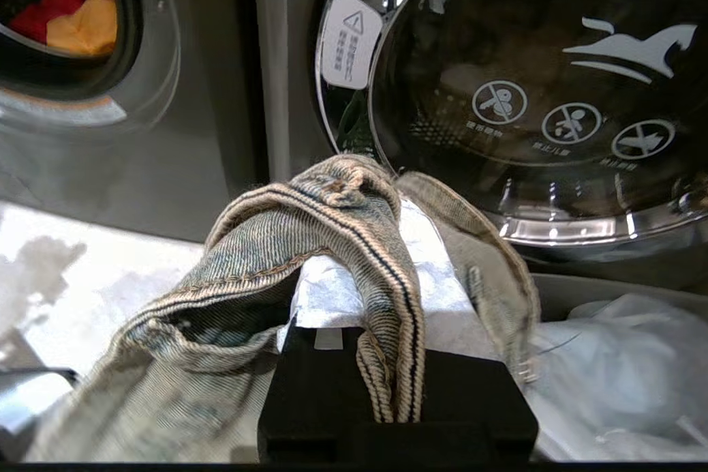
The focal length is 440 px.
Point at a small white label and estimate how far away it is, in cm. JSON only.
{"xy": [354, 22], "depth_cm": 40.6}
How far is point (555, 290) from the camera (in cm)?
66.7
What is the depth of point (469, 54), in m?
0.411
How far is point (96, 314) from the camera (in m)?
0.854
